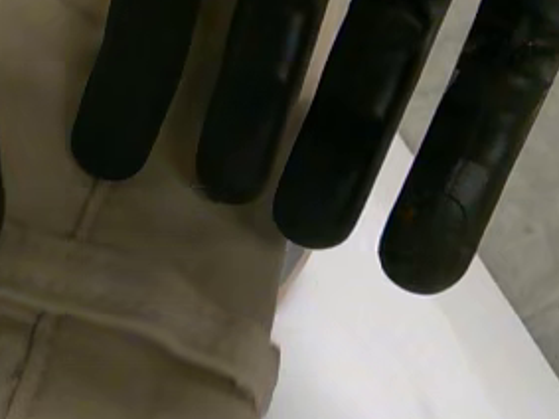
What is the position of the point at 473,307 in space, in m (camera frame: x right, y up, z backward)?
(0.112, -0.058, -0.470)

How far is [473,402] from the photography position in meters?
0.329

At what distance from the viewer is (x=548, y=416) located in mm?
437

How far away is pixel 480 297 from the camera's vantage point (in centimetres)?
50.3

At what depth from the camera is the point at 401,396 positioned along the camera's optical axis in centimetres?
26.8

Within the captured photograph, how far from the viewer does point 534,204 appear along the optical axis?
574 mm

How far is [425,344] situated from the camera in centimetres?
33.1

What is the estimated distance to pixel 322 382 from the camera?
23.1 centimetres

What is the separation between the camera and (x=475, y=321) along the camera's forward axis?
451 mm

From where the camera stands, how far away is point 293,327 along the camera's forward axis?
0.797 ft
